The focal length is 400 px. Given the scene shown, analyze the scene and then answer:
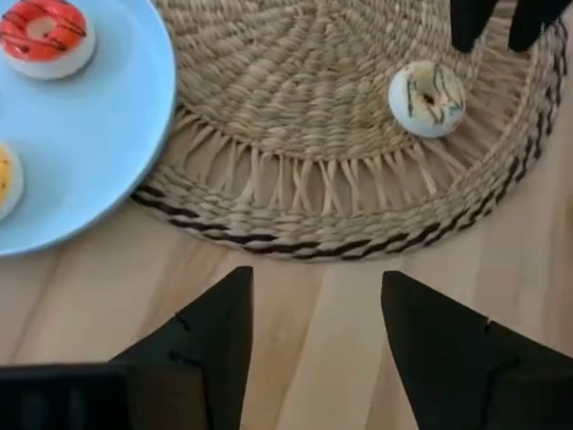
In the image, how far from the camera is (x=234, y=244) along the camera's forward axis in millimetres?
222

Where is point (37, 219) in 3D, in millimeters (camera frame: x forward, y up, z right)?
(209, -3, -132)

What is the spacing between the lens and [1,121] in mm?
224

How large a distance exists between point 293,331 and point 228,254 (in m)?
0.06

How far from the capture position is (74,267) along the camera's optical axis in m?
0.21

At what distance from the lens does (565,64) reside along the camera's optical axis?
0.28m

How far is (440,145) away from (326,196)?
8.3cm

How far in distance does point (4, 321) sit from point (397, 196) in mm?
225

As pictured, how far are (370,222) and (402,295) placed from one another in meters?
0.14

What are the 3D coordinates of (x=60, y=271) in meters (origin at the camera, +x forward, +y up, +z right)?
(0.210, -0.030, -0.121)

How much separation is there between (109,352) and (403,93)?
219 mm

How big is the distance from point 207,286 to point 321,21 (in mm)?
187

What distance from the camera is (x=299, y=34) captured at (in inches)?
10.25

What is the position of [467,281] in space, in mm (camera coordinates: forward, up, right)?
(235, -39, 108)

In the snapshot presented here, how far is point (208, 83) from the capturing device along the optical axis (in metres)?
0.24

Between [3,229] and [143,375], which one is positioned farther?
[3,229]

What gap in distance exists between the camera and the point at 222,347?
69 millimetres

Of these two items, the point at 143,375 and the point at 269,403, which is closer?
the point at 143,375

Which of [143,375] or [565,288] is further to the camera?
[565,288]

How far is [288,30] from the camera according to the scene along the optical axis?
0.26m

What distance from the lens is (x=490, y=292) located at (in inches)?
9.24
